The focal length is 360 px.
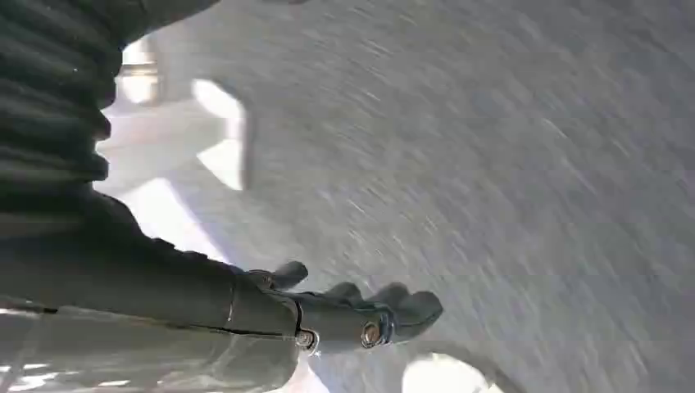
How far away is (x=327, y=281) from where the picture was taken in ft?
2.702
